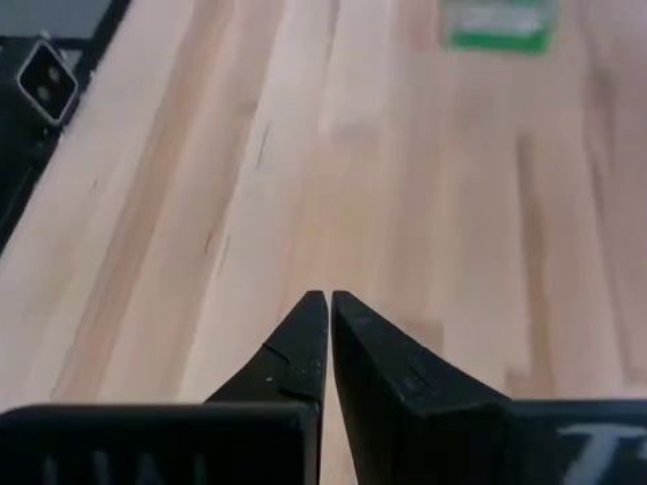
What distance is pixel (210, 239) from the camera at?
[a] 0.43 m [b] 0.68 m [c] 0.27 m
c
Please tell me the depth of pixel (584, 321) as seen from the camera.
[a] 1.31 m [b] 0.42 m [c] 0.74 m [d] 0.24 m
d
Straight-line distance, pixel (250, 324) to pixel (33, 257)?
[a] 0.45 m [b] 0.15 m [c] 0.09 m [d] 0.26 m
b
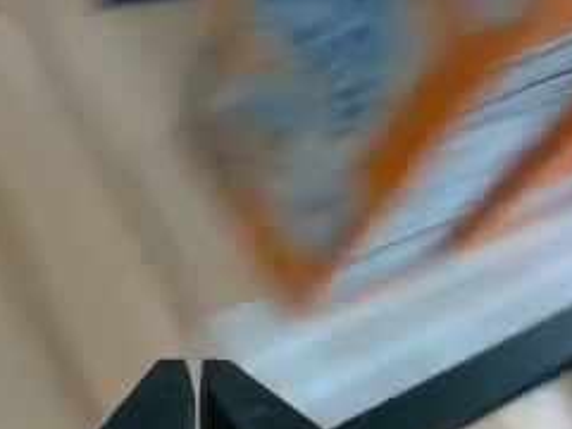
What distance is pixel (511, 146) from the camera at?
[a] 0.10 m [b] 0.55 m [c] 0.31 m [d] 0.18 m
d
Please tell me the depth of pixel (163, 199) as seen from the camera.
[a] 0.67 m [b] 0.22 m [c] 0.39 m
b
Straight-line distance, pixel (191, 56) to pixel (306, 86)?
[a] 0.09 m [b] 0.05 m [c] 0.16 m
a
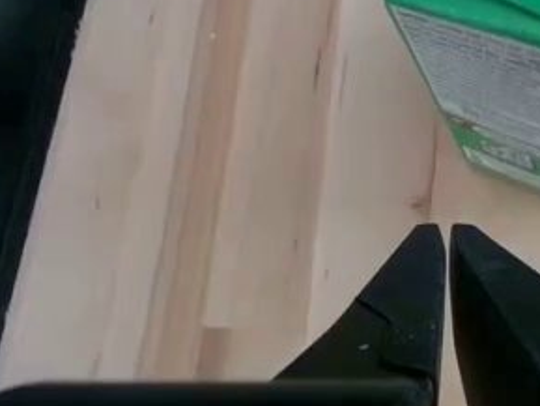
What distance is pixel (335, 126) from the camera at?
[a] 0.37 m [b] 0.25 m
b
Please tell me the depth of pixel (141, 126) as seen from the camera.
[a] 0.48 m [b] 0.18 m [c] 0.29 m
c
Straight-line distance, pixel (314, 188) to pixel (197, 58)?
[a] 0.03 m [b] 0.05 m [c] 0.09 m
c
